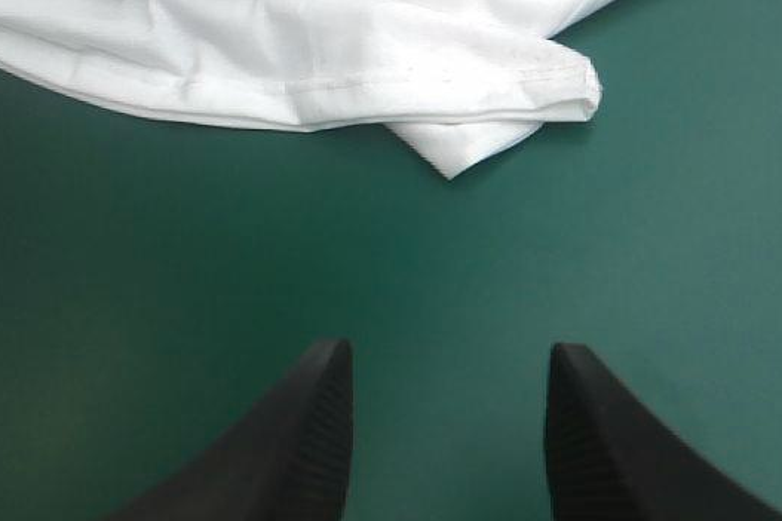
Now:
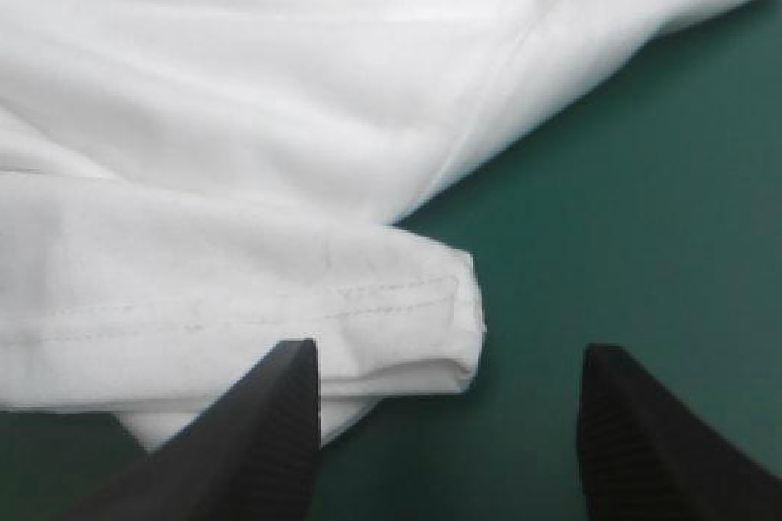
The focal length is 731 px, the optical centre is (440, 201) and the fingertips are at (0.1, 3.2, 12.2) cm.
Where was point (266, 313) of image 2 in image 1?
[482, 78]
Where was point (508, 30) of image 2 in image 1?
out of view
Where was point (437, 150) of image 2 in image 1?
out of view
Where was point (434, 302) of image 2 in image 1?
[573, 76]
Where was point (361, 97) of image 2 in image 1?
out of view
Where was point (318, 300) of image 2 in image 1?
[509, 74]
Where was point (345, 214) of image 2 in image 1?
[523, 30]
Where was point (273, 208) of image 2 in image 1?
[484, 24]
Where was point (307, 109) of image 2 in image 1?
out of view
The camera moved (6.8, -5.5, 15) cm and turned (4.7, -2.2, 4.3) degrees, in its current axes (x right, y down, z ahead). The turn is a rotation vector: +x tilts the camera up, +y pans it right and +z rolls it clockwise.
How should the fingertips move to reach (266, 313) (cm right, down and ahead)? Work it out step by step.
Match in image 1: (482, 78)
Lens distortion: small
With the camera's turn undone = (482, 78) rotated by (-4.7, 2.2, -4.3) degrees = (503, 135)
Parallax in x = 503 - 266 = 237 px
Pixels from centre = 503 - 440 = 63 px
Depth = (focal length * move right - pixels from centre * move ahead) / parallax = (731 * 6.8 - 63 * 15) / 237 = (4970.8 - 945) / 237 = 4025.8 / 237 = 17.0 cm
Right of the camera = (x - centre x) * depth / focal length = (266 - 440) * 17.0 / 731 = -4.0 cm
Down from the camera = (y - centre y) * depth / focal length = (313 - 201) * 17.0 / 731 = 2.6 cm
Offset = (right, down, depth) - fingertips = (-4.0, 2.6, 17.0) - (0.1, 3.2, 12.2) = (-4.1, -0.6, 4.8) cm
If I closed now, would that point be between the fingertips? no
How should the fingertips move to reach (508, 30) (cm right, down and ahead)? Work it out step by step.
Match in image 1: out of view, so can't triangulate
Depth by eye: about 19.7 cm
Right of the camera = (x - centre x) * depth / focal length = (508 - 440) * 19.7 / 731 = 1.8 cm
Down from the camera = (y - centre y) * depth / focal length = (30 - 201) * 19.7 / 731 = -4.6 cm
Offset = (right, down, depth) - fingertips = (1.8, -4.6, 19.7) - (0.1, 3.2, 12.2) = (1.7, -7.8, 7.5) cm
If I closed now, would that point be between the fingertips? no
